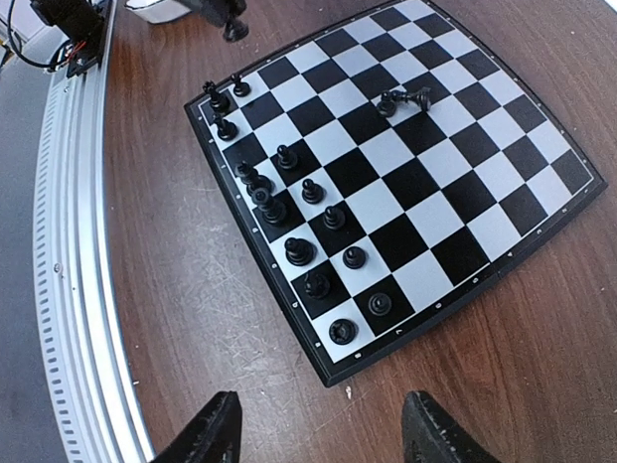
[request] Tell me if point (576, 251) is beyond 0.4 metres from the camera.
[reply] nope
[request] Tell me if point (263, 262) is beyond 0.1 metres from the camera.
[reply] yep
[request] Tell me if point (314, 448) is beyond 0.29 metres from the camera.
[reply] nope
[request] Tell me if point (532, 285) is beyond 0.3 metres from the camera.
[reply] nope
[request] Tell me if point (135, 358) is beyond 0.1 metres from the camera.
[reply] yep
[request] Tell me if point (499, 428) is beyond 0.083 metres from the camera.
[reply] yep
